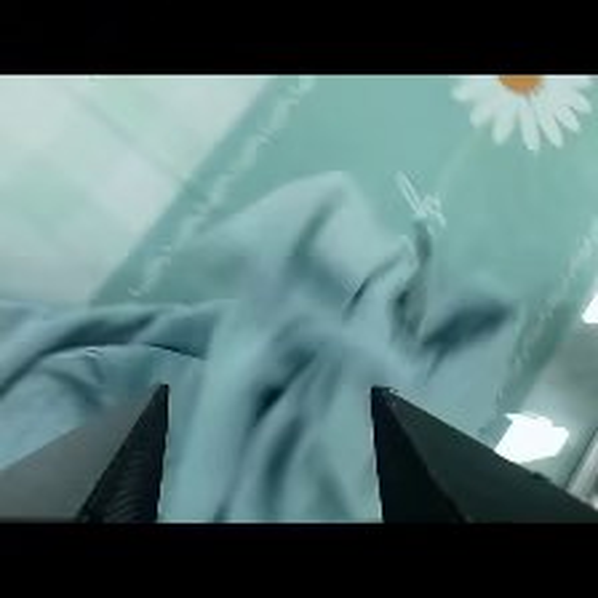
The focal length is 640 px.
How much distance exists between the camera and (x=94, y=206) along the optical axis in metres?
0.385

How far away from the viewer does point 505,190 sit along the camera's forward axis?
0.461 metres

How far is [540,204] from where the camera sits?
46.5cm

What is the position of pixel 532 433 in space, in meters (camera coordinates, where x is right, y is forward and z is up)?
(0.173, 0.435, -0.085)

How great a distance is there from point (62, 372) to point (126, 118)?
15.9cm

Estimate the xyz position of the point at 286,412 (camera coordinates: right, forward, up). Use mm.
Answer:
(5, 398, -64)

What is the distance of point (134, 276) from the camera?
1.270 ft

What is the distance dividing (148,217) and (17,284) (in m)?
0.085

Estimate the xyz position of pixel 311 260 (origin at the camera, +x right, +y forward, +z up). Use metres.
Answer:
(0.021, 0.416, 0.032)

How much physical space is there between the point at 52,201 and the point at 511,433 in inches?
13.00

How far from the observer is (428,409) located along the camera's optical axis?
42.0 centimetres

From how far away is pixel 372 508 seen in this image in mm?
401

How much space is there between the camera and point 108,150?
391 millimetres

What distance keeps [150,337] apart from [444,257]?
205mm

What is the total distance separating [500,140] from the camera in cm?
46.5

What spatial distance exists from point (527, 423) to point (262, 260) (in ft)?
0.693

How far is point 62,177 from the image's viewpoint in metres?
0.382

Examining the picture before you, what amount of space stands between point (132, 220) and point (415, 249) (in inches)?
7.40
